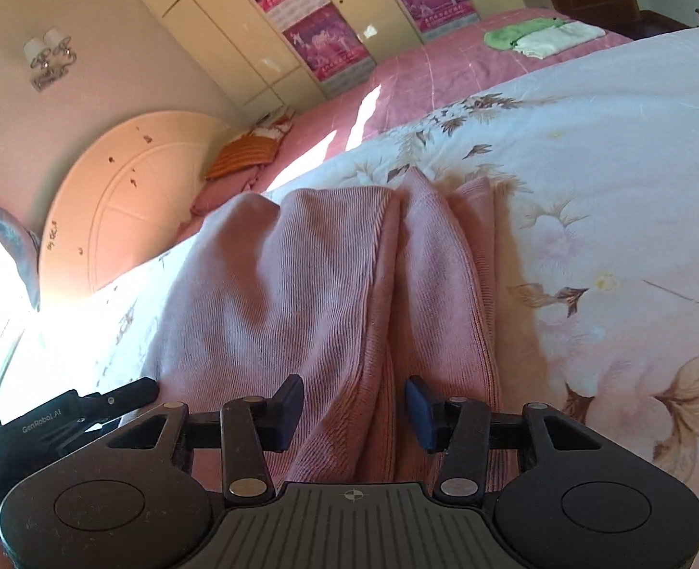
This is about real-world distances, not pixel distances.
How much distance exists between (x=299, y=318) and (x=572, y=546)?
151 mm

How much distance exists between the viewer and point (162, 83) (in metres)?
1.725

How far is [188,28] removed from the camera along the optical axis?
1.807 metres

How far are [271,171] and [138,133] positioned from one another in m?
0.751

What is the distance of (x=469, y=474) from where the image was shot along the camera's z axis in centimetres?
6.0

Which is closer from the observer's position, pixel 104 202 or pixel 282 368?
pixel 282 368

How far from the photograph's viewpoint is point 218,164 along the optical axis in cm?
172.1

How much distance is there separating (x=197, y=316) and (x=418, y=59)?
1585 millimetres

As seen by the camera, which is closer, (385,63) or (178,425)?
(178,425)

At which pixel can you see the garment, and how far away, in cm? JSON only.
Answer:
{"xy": [354, 276], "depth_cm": 17.3}

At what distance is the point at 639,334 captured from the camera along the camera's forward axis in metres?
0.117

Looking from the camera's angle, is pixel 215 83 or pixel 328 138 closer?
pixel 328 138

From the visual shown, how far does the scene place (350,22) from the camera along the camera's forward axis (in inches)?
71.91

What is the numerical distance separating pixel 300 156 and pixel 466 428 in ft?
4.922

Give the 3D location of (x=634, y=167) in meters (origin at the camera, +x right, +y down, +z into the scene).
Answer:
(0.172, -0.073, 0.159)

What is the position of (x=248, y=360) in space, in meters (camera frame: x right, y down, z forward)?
(-0.050, 0.037, 0.171)

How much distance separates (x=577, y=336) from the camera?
13.6cm

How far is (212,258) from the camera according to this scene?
0.730 ft
